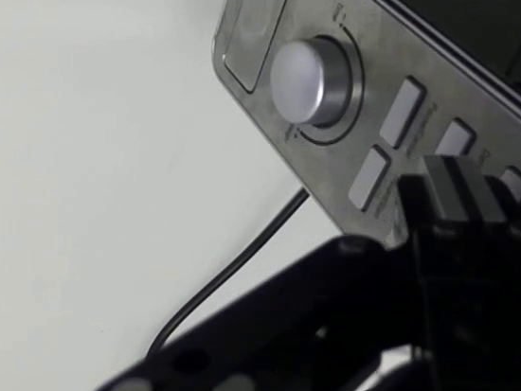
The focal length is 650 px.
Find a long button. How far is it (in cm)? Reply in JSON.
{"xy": [458, 136], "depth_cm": 18.8}
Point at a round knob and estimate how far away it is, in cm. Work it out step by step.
Position in the image: (312, 72)
Opposite edges: (310, 39), (310, 123)
Apparent span = 123 - 39 = 84 px
Real span: about 2.9 cm
Depth = focal length * real span / apparent span = 650 * 2.9 / 84 = 22.4 cm
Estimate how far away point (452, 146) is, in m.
0.19
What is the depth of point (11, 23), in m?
0.25
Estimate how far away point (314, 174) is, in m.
0.24
